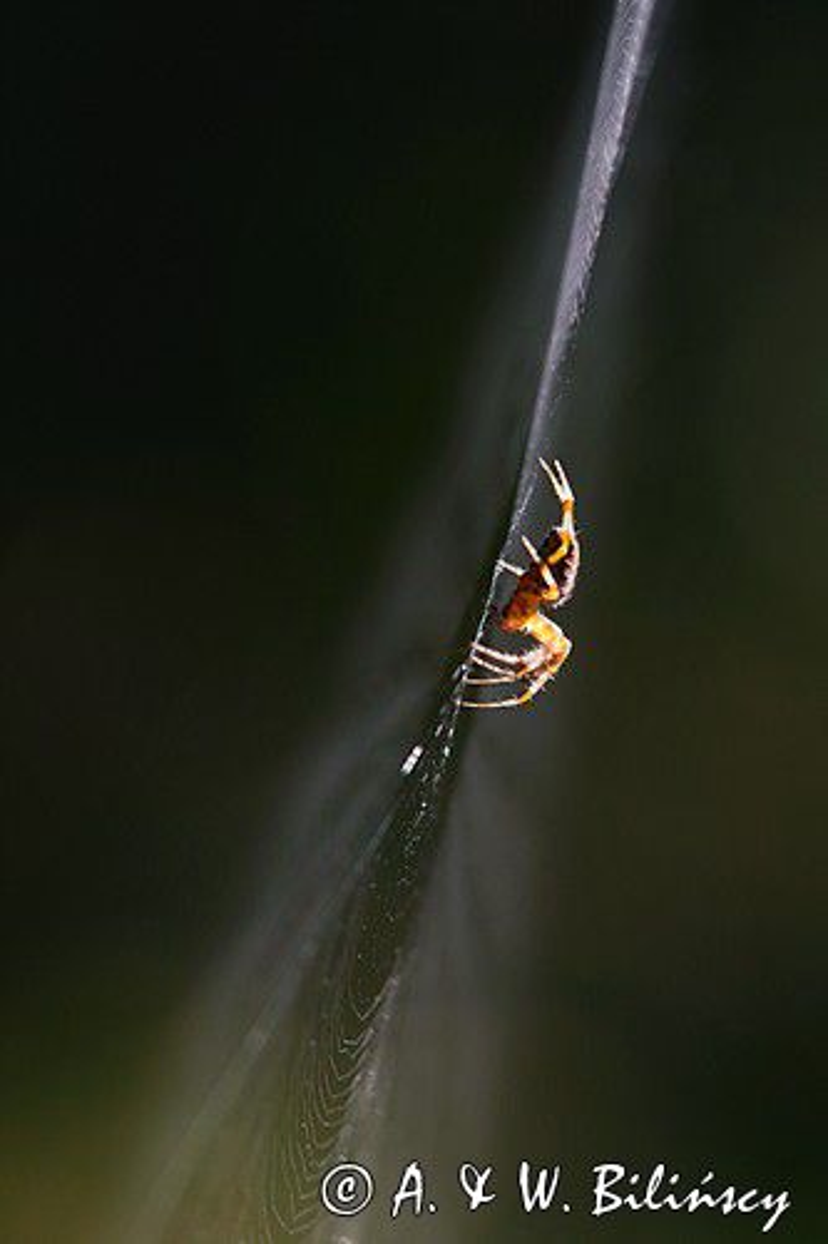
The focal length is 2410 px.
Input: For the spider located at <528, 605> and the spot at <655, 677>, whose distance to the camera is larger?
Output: the spot at <655, 677>
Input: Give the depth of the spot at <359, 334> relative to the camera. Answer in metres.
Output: around 0.200 metres
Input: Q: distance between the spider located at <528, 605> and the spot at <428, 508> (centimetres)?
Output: around 1.2 centimetres
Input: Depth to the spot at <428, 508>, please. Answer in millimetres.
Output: around 199 millimetres
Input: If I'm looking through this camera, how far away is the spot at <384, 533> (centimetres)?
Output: around 20.5 centimetres
